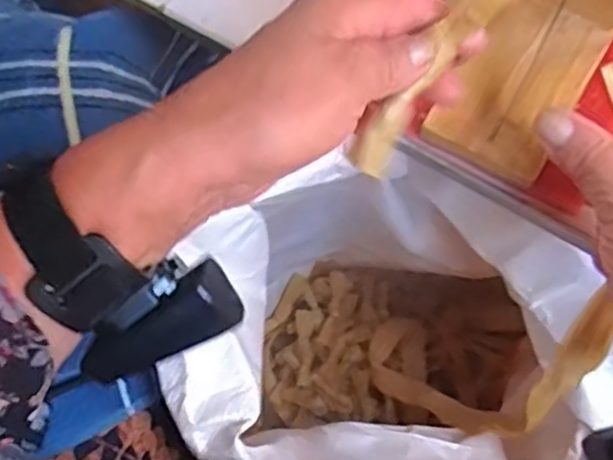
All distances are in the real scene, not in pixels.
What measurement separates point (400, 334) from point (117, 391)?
377 millimetres

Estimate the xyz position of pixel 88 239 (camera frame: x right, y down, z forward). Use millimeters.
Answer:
(-78, 4, 262)

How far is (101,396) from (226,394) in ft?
0.243

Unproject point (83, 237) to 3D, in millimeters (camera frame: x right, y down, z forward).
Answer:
(-80, 3, 261)

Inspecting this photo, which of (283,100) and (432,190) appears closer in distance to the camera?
(283,100)

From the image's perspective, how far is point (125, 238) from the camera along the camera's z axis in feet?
0.878

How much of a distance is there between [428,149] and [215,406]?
0.595ft

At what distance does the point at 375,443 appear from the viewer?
0.551m

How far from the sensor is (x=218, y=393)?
39.8 cm

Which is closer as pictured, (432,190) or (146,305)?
(146,305)

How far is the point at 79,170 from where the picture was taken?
25.9 cm

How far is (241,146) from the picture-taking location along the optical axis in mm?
261

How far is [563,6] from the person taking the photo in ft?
1.168

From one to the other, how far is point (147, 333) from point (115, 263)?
4.6cm

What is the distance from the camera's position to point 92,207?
0.845 feet

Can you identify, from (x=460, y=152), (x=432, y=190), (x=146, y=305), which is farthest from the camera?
(x=432, y=190)

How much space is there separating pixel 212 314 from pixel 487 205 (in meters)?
0.225

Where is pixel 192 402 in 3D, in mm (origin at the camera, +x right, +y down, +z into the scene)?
(-64, 97, 395)

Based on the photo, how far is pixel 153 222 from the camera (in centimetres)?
26.9

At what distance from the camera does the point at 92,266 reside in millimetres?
263

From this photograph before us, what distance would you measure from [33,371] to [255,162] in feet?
0.389

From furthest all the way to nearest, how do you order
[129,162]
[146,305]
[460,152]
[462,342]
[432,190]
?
[462,342]
[432,190]
[460,152]
[146,305]
[129,162]

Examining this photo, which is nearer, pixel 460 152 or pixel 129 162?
pixel 129 162
